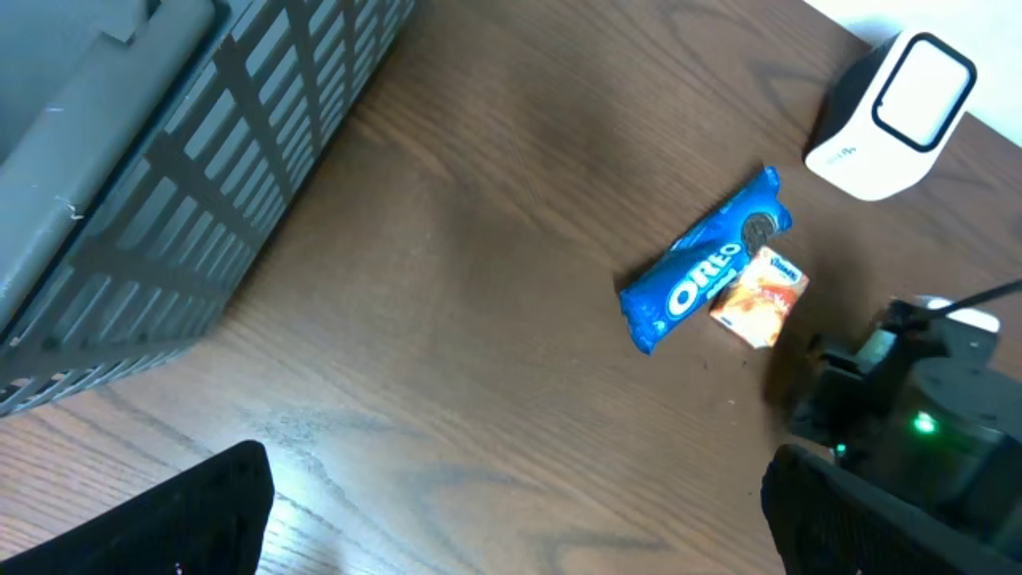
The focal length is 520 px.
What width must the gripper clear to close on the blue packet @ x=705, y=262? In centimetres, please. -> It measures about 5.6 centimetres.
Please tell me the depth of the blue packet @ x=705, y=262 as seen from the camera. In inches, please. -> 16.1 inches or so.
